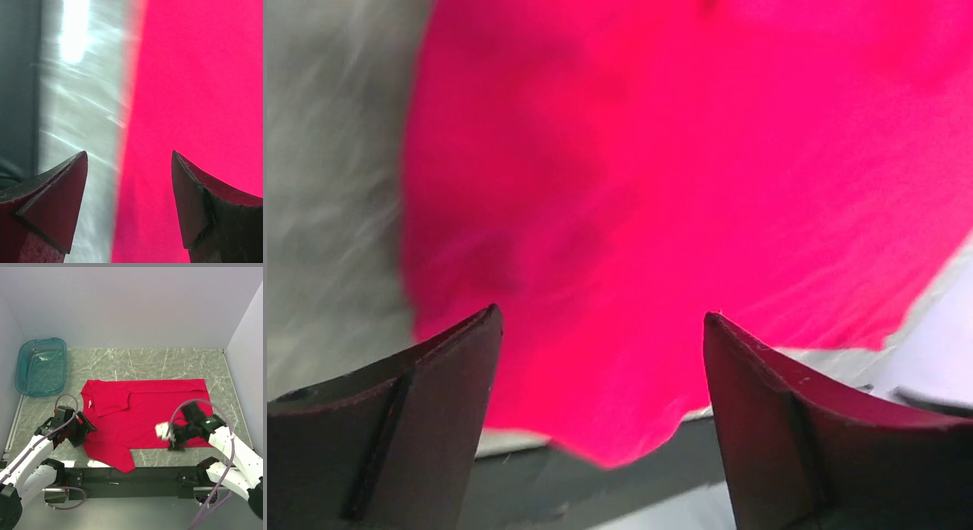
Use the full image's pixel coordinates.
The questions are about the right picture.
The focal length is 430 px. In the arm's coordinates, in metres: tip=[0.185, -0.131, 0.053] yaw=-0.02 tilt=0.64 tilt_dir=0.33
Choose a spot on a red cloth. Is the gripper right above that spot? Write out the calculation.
Red cloth: pixel (686, 198)
Spot straight below the gripper: (547, 259)
Gap right in the picture ~ 0.074 m
Gap up in the picture ~ 0.003 m
Picture right, in the arm's axes = (cos(yaw), sin(yaw)) = (cos(-0.02), sin(-0.02)) = (1.000, -0.020)
Picture up, in the arm's axes = (-sin(yaw), cos(yaw)) = (0.020, 1.000)
Move = gap right * picture right + gap up * picture up = 0.074 * (1.000, -0.020) + 0.003 * (0.020, 1.000) = (0.074, 0.002) m
New position = tip + move = (0.185, -0.131) + (0.074, 0.002) = (0.259, -0.129) m
Length of the move = sqrt(0.074**2 + 0.002**2) = 0.074 m
Lined up (within 0.02 m)? 0.074 >= 0.02, so no
